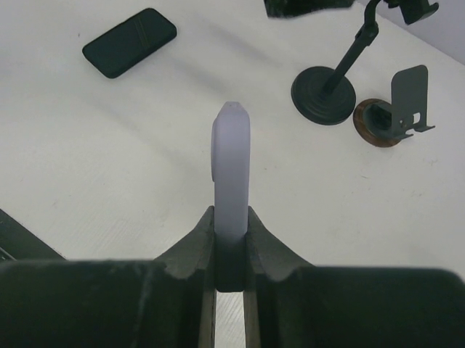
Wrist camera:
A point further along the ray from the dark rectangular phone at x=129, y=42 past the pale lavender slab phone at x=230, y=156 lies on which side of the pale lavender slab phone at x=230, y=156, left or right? Right
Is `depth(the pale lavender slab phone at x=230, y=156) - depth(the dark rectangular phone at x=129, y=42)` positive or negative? Negative
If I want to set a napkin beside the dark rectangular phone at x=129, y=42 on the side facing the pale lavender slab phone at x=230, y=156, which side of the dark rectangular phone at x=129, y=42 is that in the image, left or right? Right
